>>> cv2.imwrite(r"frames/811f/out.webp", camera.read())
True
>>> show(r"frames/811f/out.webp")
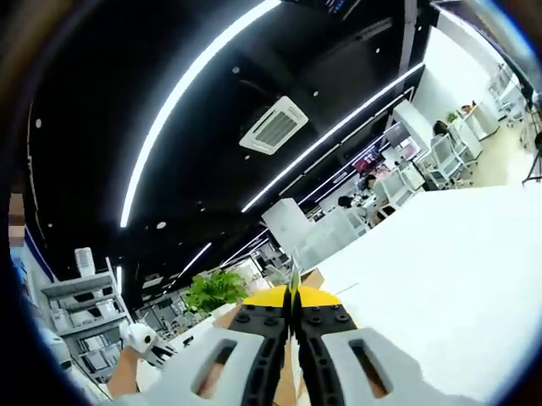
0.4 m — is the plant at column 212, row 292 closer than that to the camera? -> no
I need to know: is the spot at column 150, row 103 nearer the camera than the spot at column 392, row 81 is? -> yes
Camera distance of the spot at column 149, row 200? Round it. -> The spot at column 149, row 200 appears at a camera distance of 2.3 m.
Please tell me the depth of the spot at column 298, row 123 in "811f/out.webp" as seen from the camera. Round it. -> In camera coordinates, the spot at column 298, row 123 in "811f/out.webp" has a depth of 2.7 m.
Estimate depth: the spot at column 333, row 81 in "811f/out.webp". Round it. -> By my estimate, the spot at column 333, row 81 in "811f/out.webp" is 2.4 m from the camera.
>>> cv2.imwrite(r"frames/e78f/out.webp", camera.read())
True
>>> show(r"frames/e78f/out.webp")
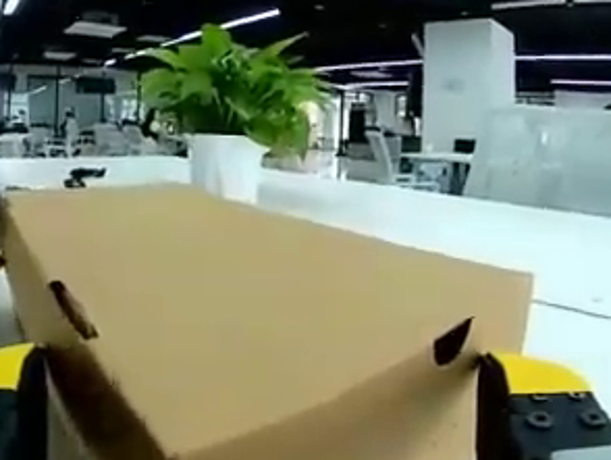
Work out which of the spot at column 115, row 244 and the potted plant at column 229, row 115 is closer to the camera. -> In the depth comparison of the spot at column 115, row 244 and the potted plant at column 229, row 115, the closer one is the spot at column 115, row 244.
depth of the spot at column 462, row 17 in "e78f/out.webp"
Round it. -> The picture puts the spot at column 462, row 17 in "e78f/out.webp" at a depth of 4.7 m.
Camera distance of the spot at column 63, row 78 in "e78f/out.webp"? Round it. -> The distance between the camera and the spot at column 63, row 78 in "e78f/out.webp" comes out to 4.9 m.
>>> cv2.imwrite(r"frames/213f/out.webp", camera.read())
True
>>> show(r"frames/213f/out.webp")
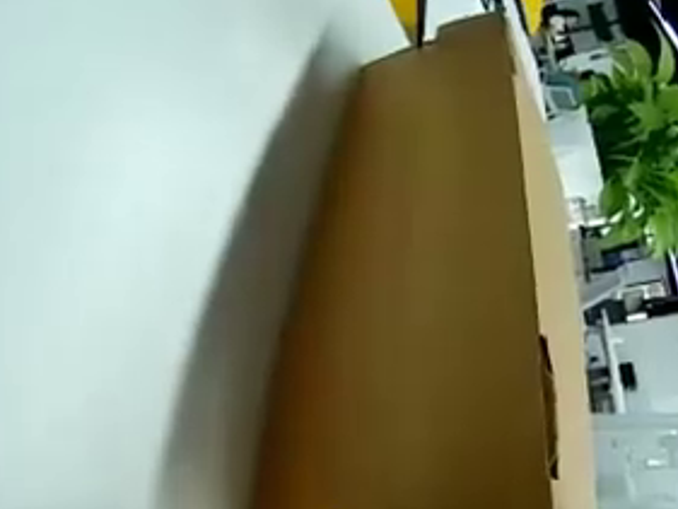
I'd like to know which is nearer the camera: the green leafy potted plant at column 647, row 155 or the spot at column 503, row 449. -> Of the two, the green leafy potted plant at column 647, row 155 and the spot at column 503, row 449, the one nearest the camera is the spot at column 503, row 449.
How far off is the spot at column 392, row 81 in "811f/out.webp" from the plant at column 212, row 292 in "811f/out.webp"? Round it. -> The direct distance between the plant at column 212, row 292 in "811f/out.webp" and the spot at column 392, row 81 in "811f/out.webp" works out to 5.0 m.
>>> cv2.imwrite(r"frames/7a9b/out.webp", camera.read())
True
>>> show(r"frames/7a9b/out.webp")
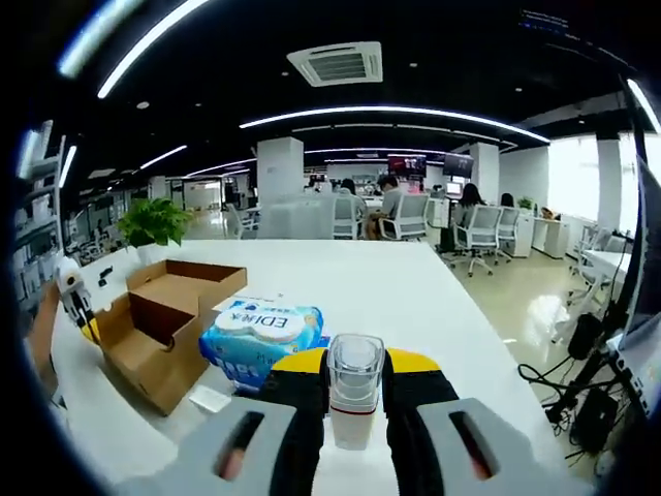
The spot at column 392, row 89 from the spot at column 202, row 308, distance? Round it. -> Between the spot at column 392, row 89 and the spot at column 202, row 308, the distance is 3.6 m.
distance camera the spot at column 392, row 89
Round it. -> The spot at column 392, row 89 lies at roughly 2.6 m from the camera.
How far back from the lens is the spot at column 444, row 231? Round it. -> Relative to the camera, the spot at column 444, row 231 sits at a depth of 3.4 m.
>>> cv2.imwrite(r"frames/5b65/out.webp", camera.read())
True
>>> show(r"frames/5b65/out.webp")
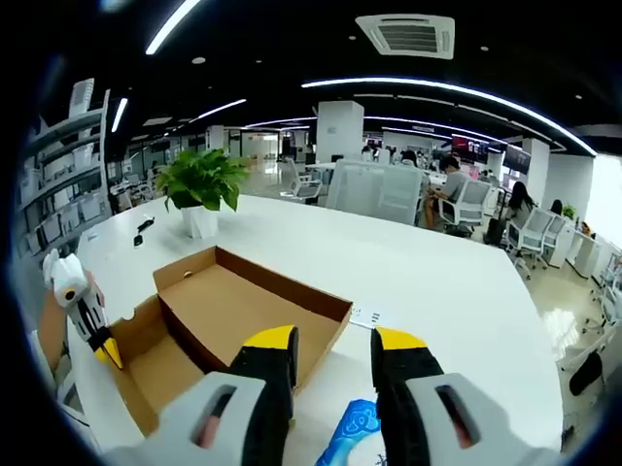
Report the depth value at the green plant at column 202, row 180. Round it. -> By my estimate, the green plant at column 202, row 180 is 0.6 m from the camera.
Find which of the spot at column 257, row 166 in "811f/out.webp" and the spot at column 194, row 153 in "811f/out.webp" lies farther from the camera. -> Between the spot at column 194, row 153 in "811f/out.webp" and the spot at column 257, row 166 in "811f/out.webp", the one that lies farther from the camera is the spot at column 257, row 166 in "811f/out.webp".
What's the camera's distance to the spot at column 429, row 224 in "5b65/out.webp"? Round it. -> From where the picture was taken, the spot at column 429, row 224 in "5b65/out.webp" is about 2.5 m away.
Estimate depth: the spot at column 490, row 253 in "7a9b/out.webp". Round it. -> The estimated depth of the spot at column 490, row 253 in "7a9b/out.webp" from the camera is 3.3 m.
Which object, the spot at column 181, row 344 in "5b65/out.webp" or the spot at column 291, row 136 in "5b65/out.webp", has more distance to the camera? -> Of the two, the spot at column 181, row 344 in "5b65/out.webp" and the spot at column 291, row 136 in "5b65/out.webp", the farther is the spot at column 291, row 136 in "5b65/out.webp".
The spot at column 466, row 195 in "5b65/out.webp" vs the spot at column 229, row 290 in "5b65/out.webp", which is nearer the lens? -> When the spot at column 466, row 195 in "5b65/out.webp" and the spot at column 229, row 290 in "5b65/out.webp" are compared by distance to the camera, the closer is the spot at column 229, row 290 in "5b65/out.webp".
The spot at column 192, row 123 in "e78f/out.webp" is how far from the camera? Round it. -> The spot at column 192, row 123 in "e78f/out.webp" has a depth from the camera of 0.8 m.
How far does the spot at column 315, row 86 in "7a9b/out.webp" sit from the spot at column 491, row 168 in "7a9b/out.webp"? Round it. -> The estimated distance from the spot at column 315, row 86 in "7a9b/out.webp" to the spot at column 491, row 168 in "7a9b/out.webp" is 5.2 m.
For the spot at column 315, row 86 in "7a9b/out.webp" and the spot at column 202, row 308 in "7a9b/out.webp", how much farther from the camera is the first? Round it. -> Relative to the spot at column 202, row 308 in "7a9b/out.webp", the spot at column 315, row 86 in "7a9b/out.webp" is further back by 2.0 m.
